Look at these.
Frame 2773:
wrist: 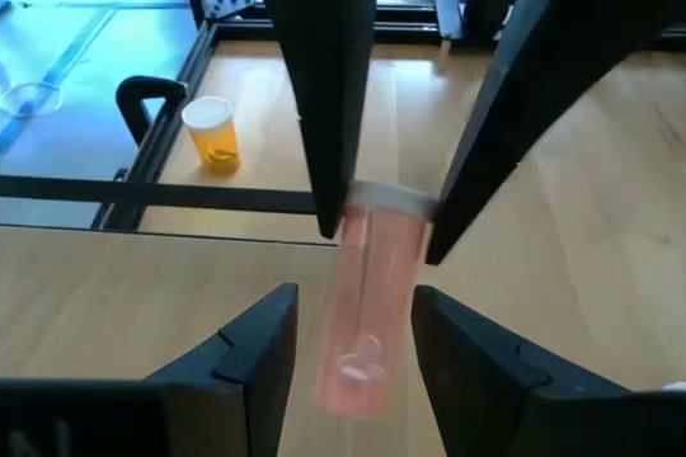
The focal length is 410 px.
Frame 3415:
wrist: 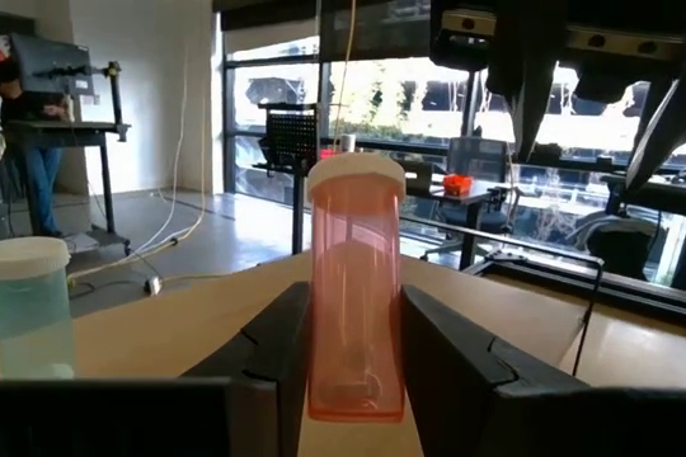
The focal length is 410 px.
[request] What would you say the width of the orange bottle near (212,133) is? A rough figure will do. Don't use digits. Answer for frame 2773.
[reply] four centimetres
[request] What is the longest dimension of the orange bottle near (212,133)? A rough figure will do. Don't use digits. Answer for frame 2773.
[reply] seven centimetres
